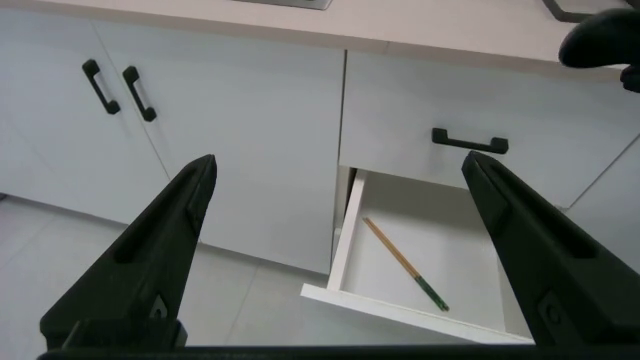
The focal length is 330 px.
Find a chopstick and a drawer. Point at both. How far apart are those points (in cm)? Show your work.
Chopstick: pixel (378, 233), depth ≈ 68.7 cm
Drawer: pixel (565, 120), depth ≈ 40.0 cm
Difference in the image plane ≈ 25.7 cm
Depth difference = 68.7 - 40.0 = 28.7 cm
Total distance = √(difference in the image plane² + depth difference²) = √(25.7² + 28.7²) = 38.5 cm
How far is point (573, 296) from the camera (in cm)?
7.3
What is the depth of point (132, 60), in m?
0.52
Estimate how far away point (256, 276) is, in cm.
100.5
